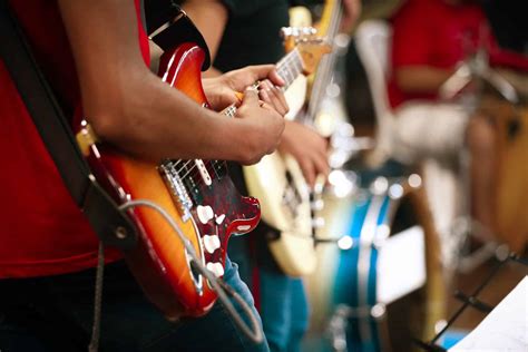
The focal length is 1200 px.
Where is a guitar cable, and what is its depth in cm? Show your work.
Position in the image: (209, 276)
Edges: (142, 199), (263, 339)
Apparent size = sqrt((263 - 142)**2 + (339 - 199)**2) = 185 px
Real size ~ 22.4 cm
Depth = focal length * real size / apparent size = 1200 * 22.4 / 185 = 145.3 cm
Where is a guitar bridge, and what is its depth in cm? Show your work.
Position in the image: (176, 189)
Edges: (165, 162), (189, 217)
Apparent size = sqrt((189 - 165)**2 + (217 - 162)**2) = 60 px
Real size ~ 7.6 cm
Depth = focal length * real size / apparent size = 1200 * 7.6 / 60 = 152.0 cm
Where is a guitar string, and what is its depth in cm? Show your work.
Position in the image: (289, 78)
Edges: (183, 177), (299, 54)
Apparent size = sqrt((299 - 183)**2 + (177 - 54)**2) = 169 px
Real size ~ 27.8 cm
Depth = focal length * real size / apparent size = 1200 * 27.8 / 169 = 197.4 cm
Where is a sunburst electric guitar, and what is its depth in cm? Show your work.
Position in the image: (182, 203)
Edges: (164, 54), (188, 314)
Apparent size = sqrt((188 - 164)**2 + (314 - 54)**2) = 261 px
Real size ~ 32.5 cm
Depth = focal length * real size / apparent size = 1200 * 32.5 / 261 = 149.4 cm
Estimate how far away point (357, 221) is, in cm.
269.2
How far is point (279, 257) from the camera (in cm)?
215.0
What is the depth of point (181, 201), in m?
1.50
